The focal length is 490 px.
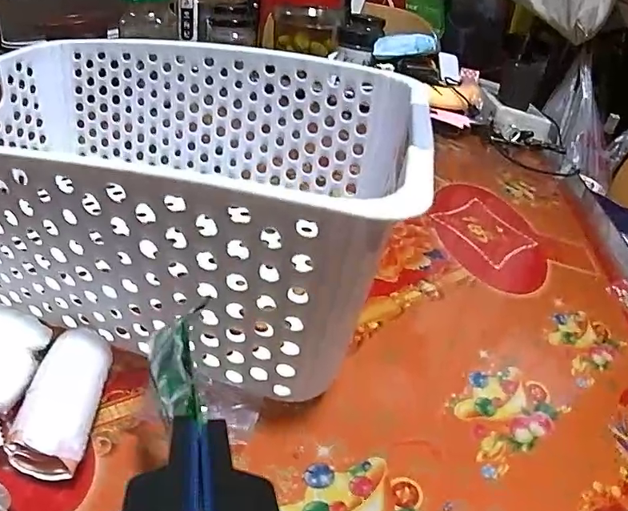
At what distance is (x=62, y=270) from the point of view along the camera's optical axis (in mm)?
195

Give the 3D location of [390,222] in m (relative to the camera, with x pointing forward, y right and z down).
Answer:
(0.148, 0.024, -0.010)

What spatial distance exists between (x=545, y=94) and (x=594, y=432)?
79.6cm

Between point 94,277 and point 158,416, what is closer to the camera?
point 94,277

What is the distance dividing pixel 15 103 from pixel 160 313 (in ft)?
0.80

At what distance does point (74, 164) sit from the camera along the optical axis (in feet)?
0.52

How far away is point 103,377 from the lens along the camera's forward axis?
20.4 centimetres

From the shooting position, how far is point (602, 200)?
0.59 meters

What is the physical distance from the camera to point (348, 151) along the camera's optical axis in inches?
13.51

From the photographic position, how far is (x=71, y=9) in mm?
563

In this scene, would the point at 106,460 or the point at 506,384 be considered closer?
the point at 106,460

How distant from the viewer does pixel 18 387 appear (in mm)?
189

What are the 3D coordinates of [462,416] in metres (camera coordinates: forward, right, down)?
(0.249, 0.084, 0.084)

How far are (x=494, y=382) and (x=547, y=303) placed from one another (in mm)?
112

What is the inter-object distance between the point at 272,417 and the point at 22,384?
0.399 feet

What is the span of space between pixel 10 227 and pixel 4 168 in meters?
0.03

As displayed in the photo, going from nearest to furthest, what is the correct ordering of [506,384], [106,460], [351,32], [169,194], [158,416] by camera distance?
1. [169,194]
2. [106,460]
3. [158,416]
4. [506,384]
5. [351,32]

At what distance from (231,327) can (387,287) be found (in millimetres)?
154

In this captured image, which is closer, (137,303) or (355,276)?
(355,276)

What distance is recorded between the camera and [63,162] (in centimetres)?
15.9

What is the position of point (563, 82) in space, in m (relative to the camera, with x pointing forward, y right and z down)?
(0.812, 0.491, -0.329)

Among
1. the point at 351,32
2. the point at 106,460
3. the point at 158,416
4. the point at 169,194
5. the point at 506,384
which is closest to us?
the point at 169,194

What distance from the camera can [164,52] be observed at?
1.095 feet
